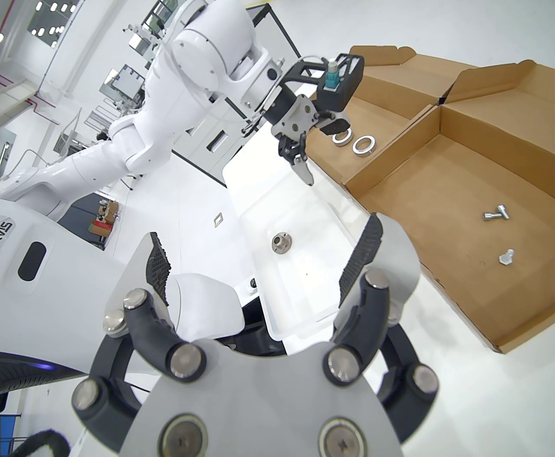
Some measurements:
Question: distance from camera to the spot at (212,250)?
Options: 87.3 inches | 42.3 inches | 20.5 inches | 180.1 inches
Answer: 87.3 inches

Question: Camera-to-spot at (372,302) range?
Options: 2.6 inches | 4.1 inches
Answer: 2.6 inches

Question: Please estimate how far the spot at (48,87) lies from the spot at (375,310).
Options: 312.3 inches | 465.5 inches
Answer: 312.3 inches

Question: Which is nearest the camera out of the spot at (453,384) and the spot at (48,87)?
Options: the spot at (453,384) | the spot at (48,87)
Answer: the spot at (453,384)

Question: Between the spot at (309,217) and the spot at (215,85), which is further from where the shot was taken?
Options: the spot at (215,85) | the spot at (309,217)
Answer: the spot at (309,217)

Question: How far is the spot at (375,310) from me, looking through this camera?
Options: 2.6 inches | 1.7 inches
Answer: 2.6 inches

